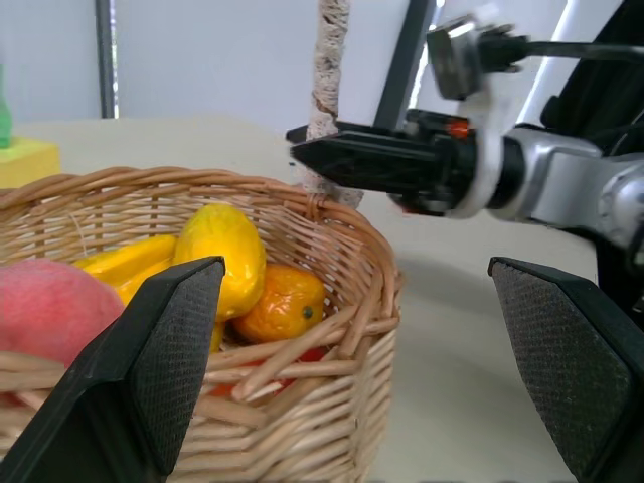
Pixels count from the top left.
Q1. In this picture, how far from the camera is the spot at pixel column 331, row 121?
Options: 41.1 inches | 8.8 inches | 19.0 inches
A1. 8.8 inches

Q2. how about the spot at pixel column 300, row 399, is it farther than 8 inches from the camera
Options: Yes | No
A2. No

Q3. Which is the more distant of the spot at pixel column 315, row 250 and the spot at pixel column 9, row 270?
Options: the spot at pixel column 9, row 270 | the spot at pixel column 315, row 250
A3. the spot at pixel column 315, row 250

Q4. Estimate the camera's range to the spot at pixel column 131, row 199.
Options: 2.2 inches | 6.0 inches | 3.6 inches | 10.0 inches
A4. 10.0 inches

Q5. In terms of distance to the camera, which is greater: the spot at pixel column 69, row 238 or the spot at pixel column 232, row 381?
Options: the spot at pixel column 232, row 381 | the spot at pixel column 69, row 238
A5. the spot at pixel column 69, row 238

